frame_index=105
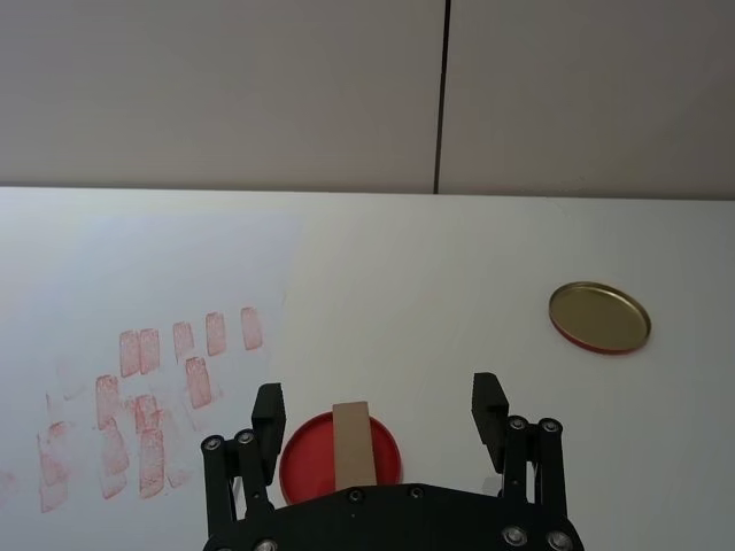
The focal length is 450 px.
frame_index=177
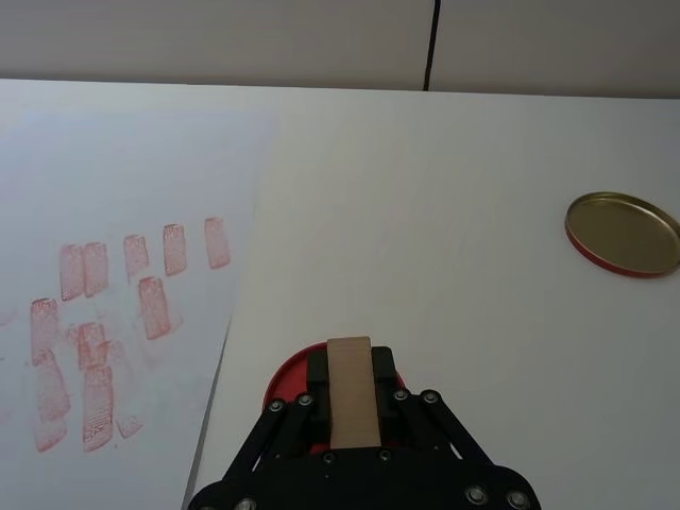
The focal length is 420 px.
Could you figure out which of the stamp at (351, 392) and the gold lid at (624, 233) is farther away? The gold lid.
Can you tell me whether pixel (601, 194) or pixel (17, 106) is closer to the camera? Pixel (601, 194).
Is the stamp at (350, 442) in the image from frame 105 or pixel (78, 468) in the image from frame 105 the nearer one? The stamp at (350, 442) in the image from frame 105.
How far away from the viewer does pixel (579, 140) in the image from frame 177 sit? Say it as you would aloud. Thirteen inches.
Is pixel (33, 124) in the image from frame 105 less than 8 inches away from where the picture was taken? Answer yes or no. No.
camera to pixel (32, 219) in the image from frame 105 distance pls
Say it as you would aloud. Seventeen inches.
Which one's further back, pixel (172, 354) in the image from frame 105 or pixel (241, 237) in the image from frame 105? Pixel (241, 237) in the image from frame 105.
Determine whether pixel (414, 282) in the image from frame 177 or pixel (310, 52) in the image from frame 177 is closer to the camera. Pixel (414, 282) in the image from frame 177.
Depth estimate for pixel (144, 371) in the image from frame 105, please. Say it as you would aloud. Twelve inches.
